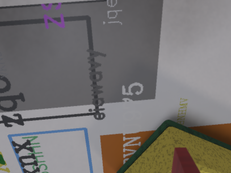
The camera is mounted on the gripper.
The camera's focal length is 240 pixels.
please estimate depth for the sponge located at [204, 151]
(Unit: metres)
0.169
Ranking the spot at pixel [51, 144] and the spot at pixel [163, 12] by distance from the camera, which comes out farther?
spot at pixel [51, 144]
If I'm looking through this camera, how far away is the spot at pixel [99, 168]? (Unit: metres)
0.204
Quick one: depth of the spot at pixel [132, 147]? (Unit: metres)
0.192
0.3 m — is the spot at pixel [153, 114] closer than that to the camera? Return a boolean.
True
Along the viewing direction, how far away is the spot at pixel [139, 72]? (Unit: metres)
0.151
